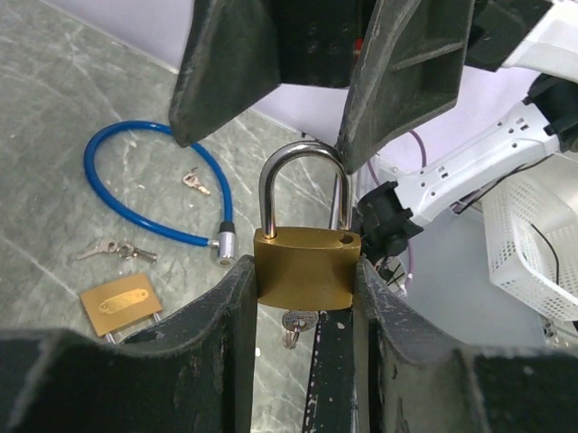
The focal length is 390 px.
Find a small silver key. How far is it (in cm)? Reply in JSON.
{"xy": [129, 252], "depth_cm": 45.8}
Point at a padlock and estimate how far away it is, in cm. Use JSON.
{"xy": [304, 256], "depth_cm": 13.1}
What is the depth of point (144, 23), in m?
0.677
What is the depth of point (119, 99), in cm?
58.2
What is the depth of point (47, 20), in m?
0.600
